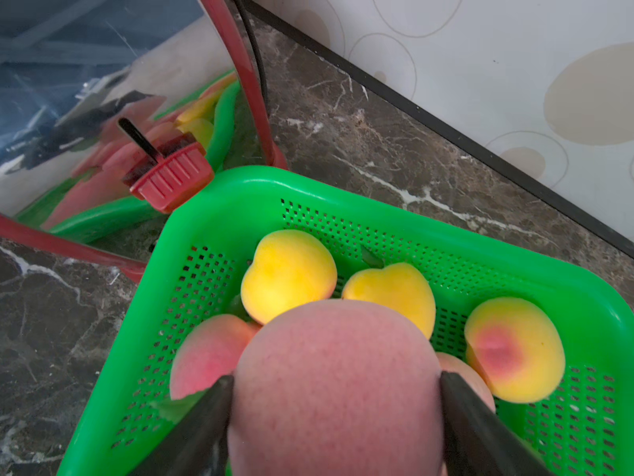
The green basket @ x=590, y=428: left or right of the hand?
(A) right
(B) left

(A)

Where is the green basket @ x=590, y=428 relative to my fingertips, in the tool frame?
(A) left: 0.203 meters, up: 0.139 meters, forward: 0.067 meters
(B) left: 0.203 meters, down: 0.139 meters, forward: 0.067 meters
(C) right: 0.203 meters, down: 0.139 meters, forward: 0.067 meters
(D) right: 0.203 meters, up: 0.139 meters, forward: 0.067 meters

(C)

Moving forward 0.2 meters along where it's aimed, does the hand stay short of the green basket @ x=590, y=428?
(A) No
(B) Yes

(A)

